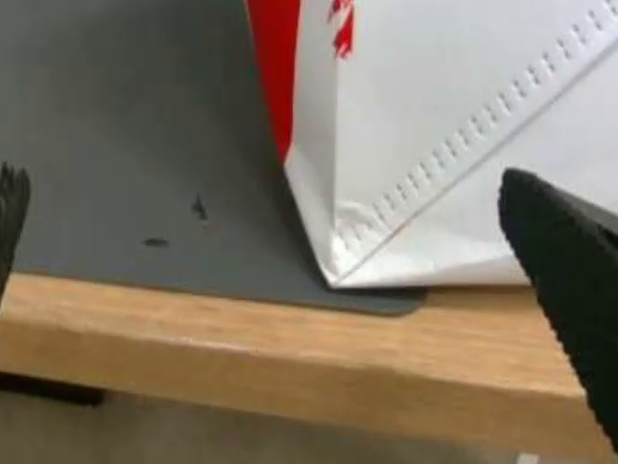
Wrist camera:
At what distance from the camera does the spot at <337, 84> appear?
A: 0.121 metres
B: 0.206 metres
B

Which is further into the scene, the spot at <114, 268> or the spot at <503, 24>?
A: the spot at <503, 24>
B: the spot at <114, 268>
B

depth from camera for the spot at <8, 63>
A: 0.213 metres
B: 0.383 metres
C: 0.118 metres
D: 0.065 metres
B

The spot at <411, 295> or the spot at <199, 145>: which one is farther away from the camera?
A: the spot at <199, 145>
B: the spot at <411, 295>
A

